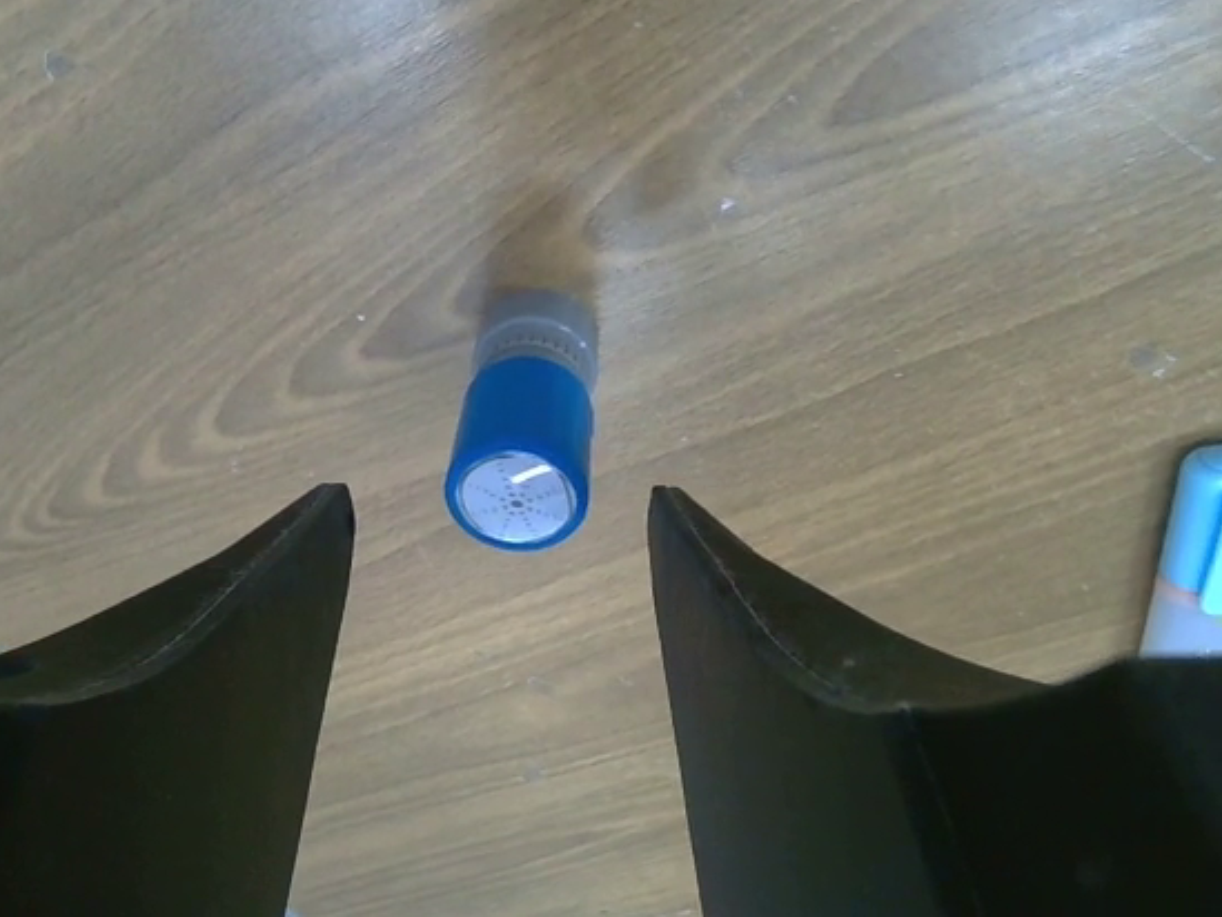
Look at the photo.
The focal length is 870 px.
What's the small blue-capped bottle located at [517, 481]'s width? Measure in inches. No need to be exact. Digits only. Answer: 1
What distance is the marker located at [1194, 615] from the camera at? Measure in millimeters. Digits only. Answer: 229
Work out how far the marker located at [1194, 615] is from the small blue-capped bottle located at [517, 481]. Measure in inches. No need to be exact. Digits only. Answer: 8
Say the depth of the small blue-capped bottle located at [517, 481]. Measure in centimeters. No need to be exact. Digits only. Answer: 16
